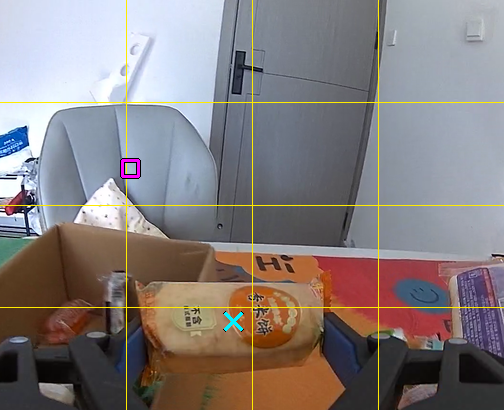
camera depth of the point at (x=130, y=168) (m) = 0.9
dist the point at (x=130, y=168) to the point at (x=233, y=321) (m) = 0.8
